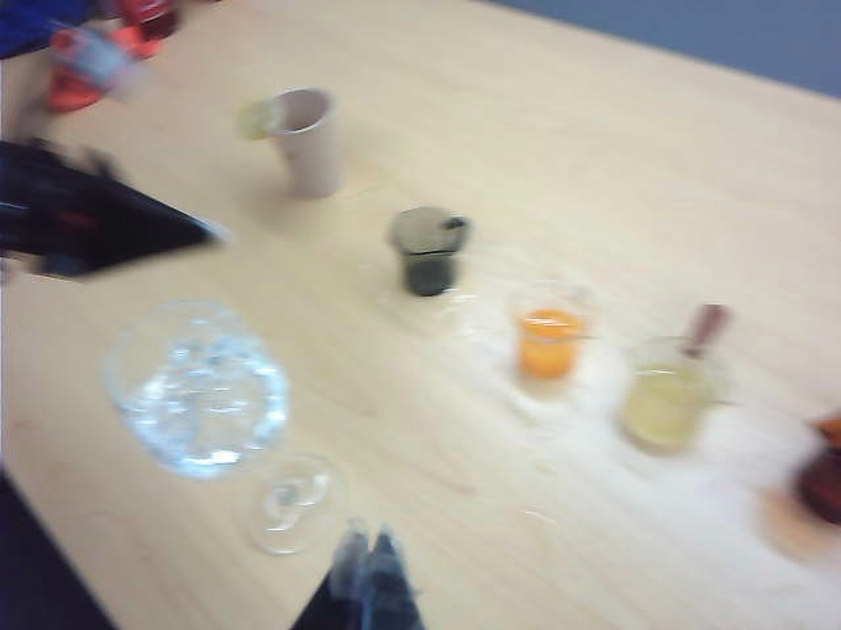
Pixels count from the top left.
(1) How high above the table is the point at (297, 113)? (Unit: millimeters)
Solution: 76
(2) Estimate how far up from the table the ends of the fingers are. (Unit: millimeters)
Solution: 324
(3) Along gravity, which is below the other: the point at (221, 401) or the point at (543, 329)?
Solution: point at (543, 329)
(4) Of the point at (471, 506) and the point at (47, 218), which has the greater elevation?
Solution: point at (47, 218)
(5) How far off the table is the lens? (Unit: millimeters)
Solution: 421
